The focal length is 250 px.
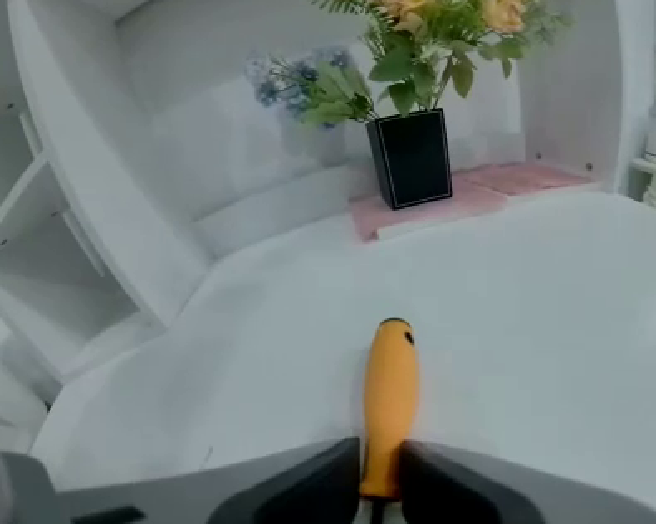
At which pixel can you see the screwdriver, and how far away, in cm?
(389, 388), 10.8 cm

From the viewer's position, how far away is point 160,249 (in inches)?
14.01

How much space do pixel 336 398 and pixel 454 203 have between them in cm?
30.1

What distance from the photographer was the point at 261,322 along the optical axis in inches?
9.37

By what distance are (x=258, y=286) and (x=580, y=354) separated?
32.2 centimetres

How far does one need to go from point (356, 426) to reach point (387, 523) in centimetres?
5.1

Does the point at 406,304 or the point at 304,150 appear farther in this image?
the point at 304,150

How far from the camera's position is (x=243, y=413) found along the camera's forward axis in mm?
148

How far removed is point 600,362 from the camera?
8.0 centimetres

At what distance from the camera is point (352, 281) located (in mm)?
244

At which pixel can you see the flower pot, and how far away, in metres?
(411,155), 0.310 metres

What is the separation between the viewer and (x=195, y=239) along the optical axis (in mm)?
467

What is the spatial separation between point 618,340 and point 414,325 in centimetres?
13.8

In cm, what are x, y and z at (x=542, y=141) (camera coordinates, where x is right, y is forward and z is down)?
(41.5, 39.8, -27.9)

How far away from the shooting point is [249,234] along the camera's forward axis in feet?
1.636

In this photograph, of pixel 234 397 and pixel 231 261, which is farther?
pixel 231 261

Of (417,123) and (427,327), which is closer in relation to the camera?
(427,327)

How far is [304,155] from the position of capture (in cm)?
47.1

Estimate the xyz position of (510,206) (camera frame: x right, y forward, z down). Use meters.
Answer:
(0.238, 0.286, -0.088)
